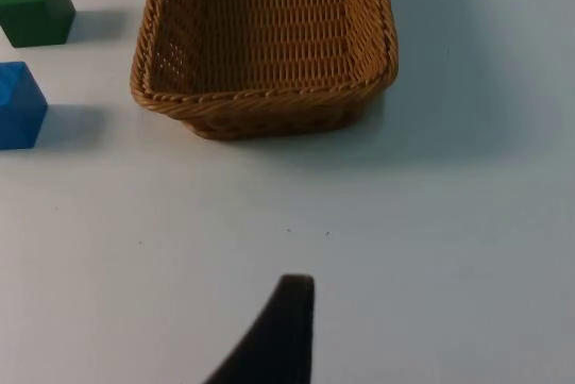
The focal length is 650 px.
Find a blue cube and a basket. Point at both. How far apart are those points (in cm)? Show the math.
Blue cube: at (19, 103), depth ~ 50.2 cm
Basket: at (267, 115), depth ~ 47.6 cm
Offset in the image plane ~ 19.2 cm
Depth offset = 50.2 - 47.6 = 2.6 cm
Straight-line distance = sqrt(offset in the image plane**2 + depth offset**2) = sqrt(19.2**2 + 2.6**2) = 19.4 cm
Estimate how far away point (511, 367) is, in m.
0.39
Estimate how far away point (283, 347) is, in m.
0.09
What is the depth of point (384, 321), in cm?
40.8
